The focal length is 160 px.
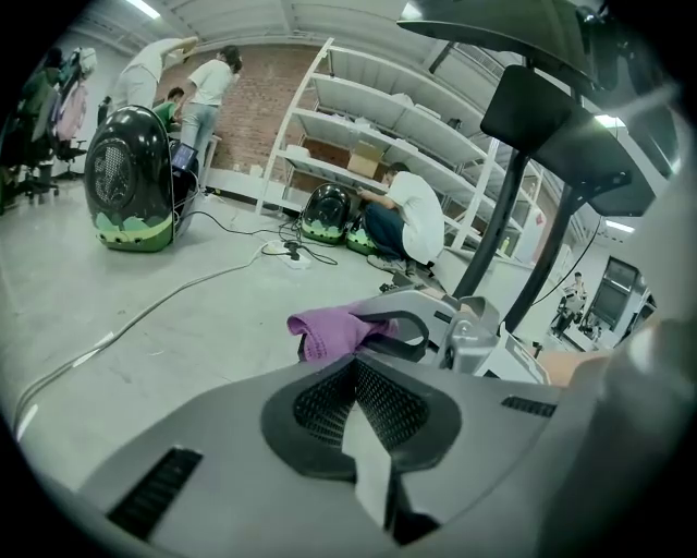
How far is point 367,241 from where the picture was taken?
123.7cm

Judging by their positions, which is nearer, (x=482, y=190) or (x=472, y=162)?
(x=482, y=190)

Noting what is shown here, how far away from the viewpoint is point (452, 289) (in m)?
1.129

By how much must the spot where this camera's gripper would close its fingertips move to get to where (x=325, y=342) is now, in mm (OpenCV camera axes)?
(-29, 3, 17)

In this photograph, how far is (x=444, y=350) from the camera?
124mm

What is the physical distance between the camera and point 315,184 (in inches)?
75.21

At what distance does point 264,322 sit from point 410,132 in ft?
7.602

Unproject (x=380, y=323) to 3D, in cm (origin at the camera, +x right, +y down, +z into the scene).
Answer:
(3.4, 5.8, 18.4)

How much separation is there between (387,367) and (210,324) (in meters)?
0.339

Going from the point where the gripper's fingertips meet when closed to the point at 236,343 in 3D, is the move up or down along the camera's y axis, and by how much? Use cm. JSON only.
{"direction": "down", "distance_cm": 7.3}

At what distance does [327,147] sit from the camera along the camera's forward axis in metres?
1.759

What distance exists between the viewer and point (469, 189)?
1372 mm

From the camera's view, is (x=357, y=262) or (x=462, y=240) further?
(x=462, y=240)

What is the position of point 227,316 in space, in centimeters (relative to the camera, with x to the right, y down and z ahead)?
(-25.8, 9.1, 28.9)

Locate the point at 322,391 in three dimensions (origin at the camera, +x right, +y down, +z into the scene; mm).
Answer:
(-14, 59, 71)

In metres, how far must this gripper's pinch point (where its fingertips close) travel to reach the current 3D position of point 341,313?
0.058

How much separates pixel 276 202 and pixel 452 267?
1666 mm

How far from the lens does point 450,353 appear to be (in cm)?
11.4

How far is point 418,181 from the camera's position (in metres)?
0.984

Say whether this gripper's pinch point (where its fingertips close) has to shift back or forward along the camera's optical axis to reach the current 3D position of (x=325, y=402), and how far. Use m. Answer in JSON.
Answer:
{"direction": "back", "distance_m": 0.038}

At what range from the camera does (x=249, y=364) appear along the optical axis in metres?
0.224

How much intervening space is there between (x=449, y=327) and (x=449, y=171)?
5.897ft

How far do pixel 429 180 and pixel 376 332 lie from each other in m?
2.206

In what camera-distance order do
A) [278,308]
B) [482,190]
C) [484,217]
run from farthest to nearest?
[484,217]
[482,190]
[278,308]

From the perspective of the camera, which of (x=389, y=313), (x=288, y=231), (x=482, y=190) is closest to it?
(x=389, y=313)

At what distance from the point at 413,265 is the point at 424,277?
385mm
